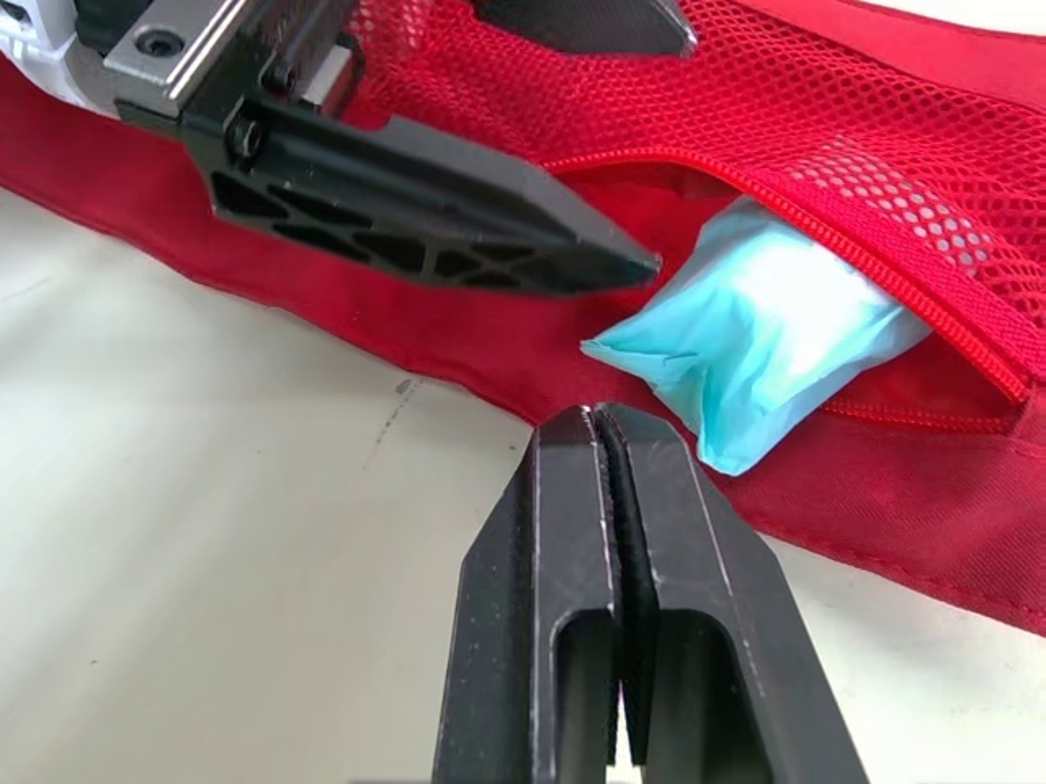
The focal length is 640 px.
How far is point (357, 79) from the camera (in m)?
0.130
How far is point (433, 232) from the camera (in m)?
0.109
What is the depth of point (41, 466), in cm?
13.1
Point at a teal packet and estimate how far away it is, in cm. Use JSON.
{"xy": [768, 329], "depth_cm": 11.5}
